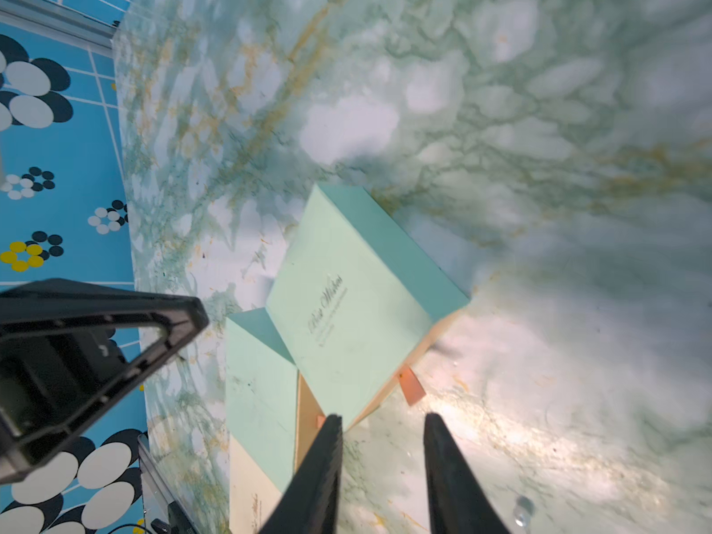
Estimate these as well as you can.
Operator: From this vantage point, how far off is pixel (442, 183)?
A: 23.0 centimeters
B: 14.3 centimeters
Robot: B: 14.3 centimeters
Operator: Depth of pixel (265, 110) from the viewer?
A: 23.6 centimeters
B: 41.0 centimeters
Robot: A: 23.6 centimeters
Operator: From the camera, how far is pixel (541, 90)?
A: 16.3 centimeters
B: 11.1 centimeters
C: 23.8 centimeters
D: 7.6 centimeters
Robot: B: 11.1 centimeters
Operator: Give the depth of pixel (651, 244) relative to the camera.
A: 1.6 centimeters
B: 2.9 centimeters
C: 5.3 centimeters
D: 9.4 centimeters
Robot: D: 9.4 centimeters
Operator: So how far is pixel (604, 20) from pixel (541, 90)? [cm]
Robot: 2.6 centimeters
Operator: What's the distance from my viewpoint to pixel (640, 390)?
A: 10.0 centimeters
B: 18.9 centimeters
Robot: A: 10.0 centimeters
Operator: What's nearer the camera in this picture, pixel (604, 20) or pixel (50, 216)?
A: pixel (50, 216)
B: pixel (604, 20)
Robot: B: pixel (604, 20)
